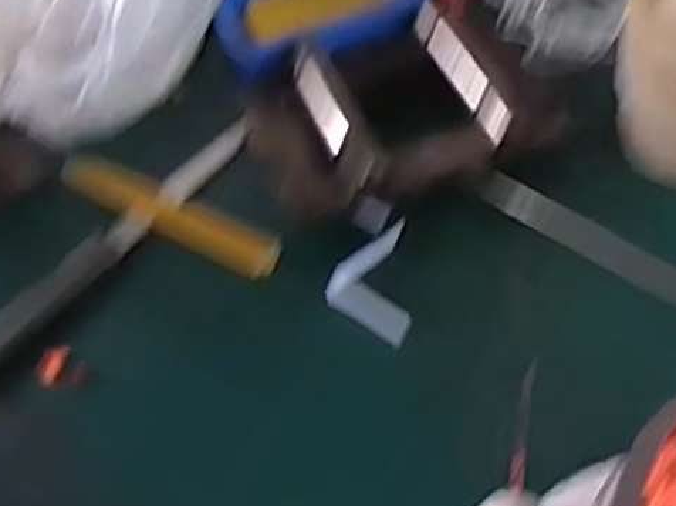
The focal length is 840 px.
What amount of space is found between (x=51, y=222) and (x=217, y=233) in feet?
0.387

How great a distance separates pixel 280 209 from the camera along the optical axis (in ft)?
1.767

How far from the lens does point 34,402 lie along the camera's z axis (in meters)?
0.490

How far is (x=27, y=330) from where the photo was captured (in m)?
0.512

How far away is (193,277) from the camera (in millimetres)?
531

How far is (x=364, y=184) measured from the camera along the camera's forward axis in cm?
51.6

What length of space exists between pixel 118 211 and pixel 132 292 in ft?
0.201

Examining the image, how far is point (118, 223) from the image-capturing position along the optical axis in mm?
555

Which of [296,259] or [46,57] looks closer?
[296,259]

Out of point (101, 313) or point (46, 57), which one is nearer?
point (101, 313)

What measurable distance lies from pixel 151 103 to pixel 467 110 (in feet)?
0.710

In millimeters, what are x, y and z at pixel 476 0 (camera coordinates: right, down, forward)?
(111, -201, 668)

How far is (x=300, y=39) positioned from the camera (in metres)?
0.571

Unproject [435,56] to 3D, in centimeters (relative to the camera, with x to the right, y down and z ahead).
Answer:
(6.7, -13.5, 57.5)

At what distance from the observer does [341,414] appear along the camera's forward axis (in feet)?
1.815

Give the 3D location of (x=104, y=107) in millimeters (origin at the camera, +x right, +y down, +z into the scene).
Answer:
(-152, -95, 556)

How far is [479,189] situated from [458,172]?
0.018 m

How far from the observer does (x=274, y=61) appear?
0.583 m

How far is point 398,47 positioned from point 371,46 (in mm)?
19

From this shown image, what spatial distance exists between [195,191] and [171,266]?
2.59 inches

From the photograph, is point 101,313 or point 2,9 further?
point 2,9
